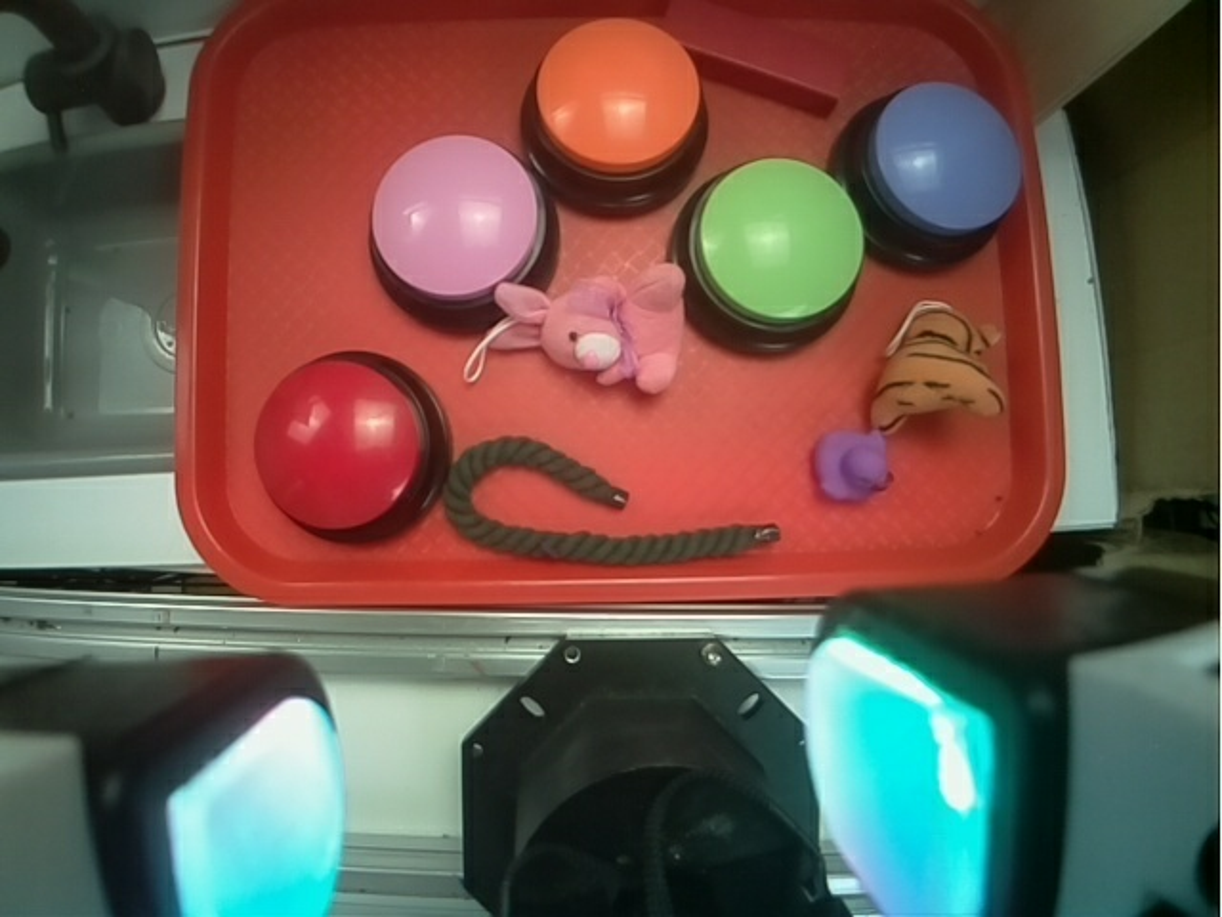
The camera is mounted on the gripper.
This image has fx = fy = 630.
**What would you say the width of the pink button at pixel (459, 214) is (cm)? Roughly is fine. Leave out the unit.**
7

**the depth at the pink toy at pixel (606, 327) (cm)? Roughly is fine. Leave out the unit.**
26

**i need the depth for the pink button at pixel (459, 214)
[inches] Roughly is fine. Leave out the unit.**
10

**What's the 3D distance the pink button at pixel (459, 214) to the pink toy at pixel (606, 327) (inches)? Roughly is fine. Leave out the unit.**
3

